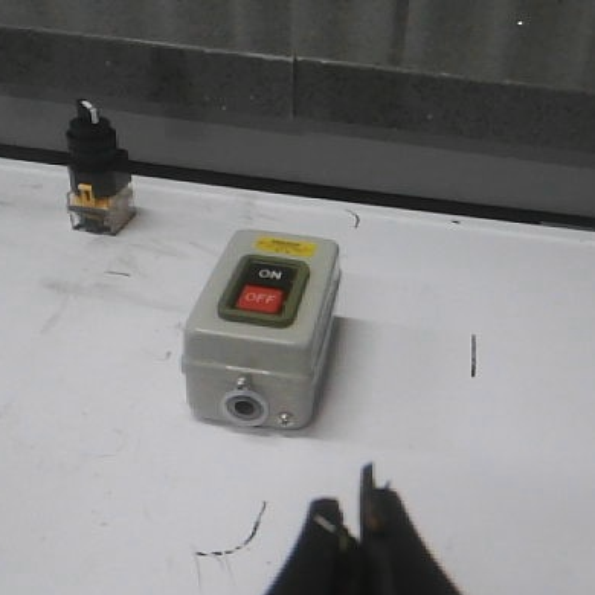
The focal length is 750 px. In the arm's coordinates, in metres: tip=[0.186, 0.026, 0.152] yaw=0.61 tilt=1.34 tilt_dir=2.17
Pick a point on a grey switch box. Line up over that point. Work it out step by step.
Grey switch box: at (261, 345)
Going straight down, the gripper lands: below the image
Offset right in the image ≈ -0.035 m
Offset up in the image ≈ 0.180 m
Image right, in the arm's axes = (cos(yaw), sin(yaw)) = (cos(0.61), sin(0.61)) = (0.820, 0.573)
Image up, in the arm's axes = (-sin(yaw), cos(yaw)) = (-0.573, 0.820)
Move = offset right * image right + offset up * image up = -0.035 * (0.820, 0.573) + 0.180 * (-0.573, 0.820) = (-0.132, 0.128) m
Goal = tip + move = (0.186, 0.026) + (-0.132, 0.128) = (0.054, 0.154) m
Distance to move = sqrt((-0.132)^2 + 0.128^2) = 0.184 m
Lined up before the move (within 0.02 m)? 0.184 >= 0.02, so no
